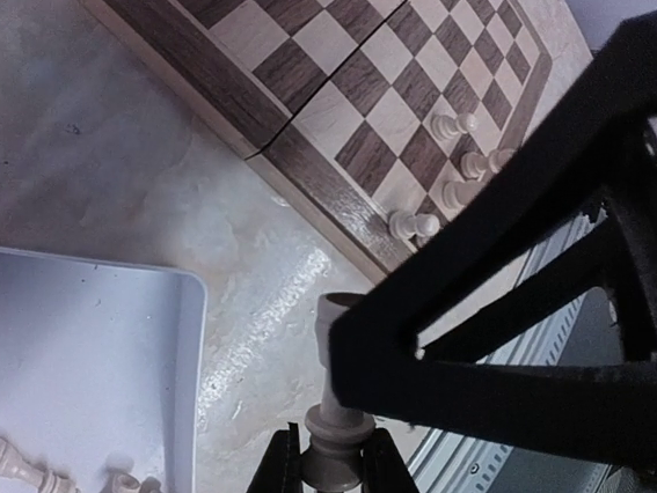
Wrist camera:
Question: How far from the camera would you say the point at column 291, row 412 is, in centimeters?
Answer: It's 22.1 centimeters away.

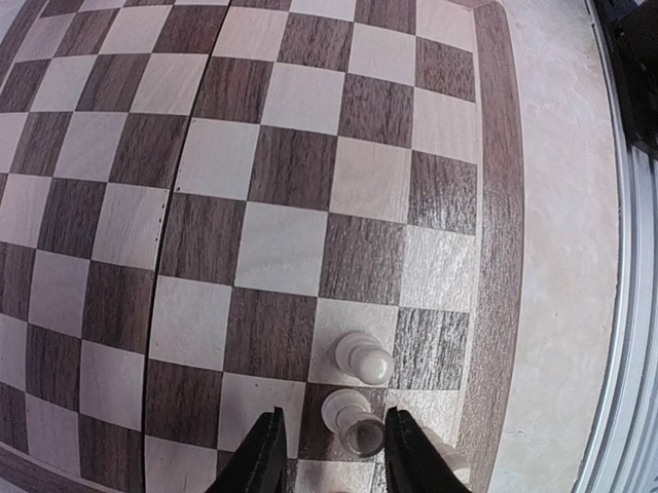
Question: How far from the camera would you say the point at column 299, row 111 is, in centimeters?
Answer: It's 13.5 centimeters away.

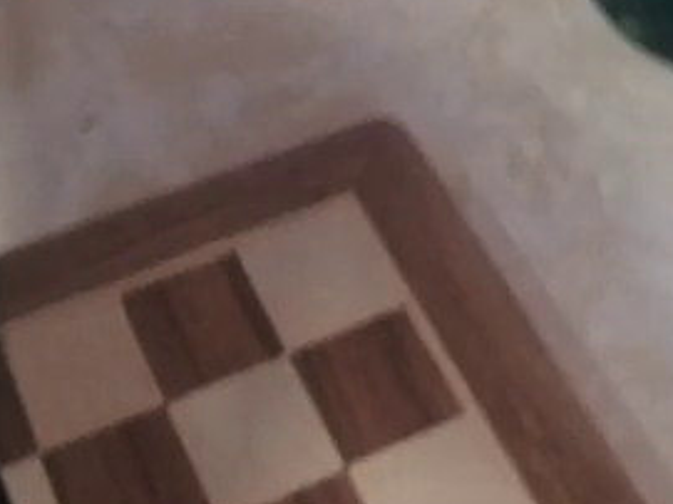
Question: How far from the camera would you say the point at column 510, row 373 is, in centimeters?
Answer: It's 28.6 centimeters away.

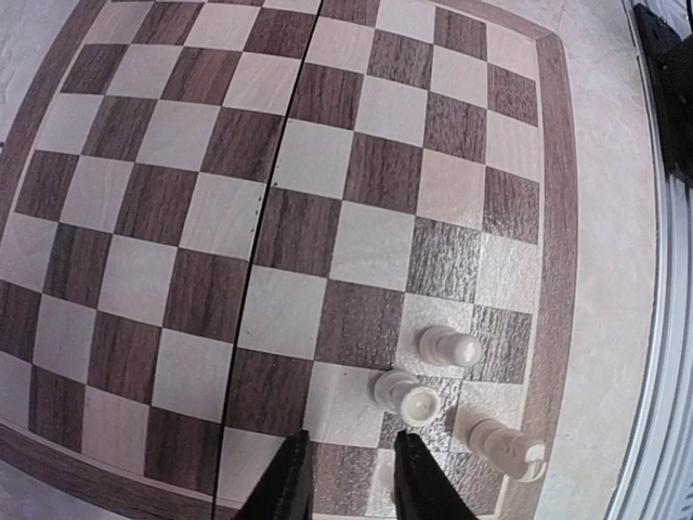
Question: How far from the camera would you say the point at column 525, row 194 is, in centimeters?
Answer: It's 16.0 centimeters away.

